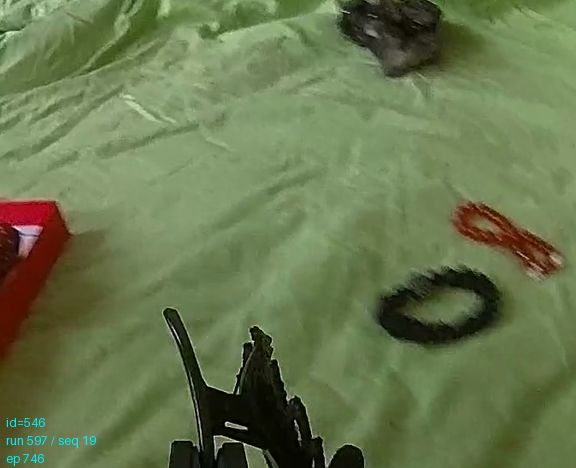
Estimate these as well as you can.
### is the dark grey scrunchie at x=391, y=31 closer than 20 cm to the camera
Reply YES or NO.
NO.

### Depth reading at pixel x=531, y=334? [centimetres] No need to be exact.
24

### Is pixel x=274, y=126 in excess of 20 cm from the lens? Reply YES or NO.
YES.

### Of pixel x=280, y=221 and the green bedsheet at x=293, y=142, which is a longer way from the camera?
green bedsheet at x=293, y=142

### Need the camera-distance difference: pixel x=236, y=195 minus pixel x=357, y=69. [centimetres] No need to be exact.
-11

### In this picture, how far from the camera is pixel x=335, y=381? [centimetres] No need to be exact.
24

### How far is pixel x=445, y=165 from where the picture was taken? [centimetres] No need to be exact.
34

